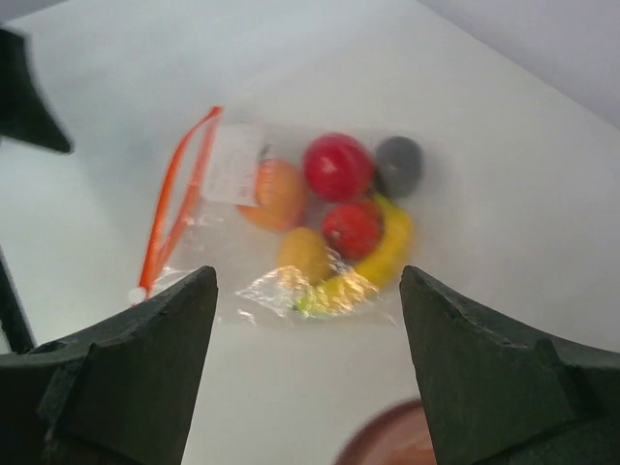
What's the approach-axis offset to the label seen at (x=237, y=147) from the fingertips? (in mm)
228 millimeters or so.
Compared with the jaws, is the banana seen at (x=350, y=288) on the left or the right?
right
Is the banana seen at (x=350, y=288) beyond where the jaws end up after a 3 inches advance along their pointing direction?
yes
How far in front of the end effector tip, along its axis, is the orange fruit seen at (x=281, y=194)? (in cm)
Close to 18.0 centimeters.
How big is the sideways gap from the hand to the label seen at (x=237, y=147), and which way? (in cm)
From here, 7.3 centimeters to the left.
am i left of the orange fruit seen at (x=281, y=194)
no
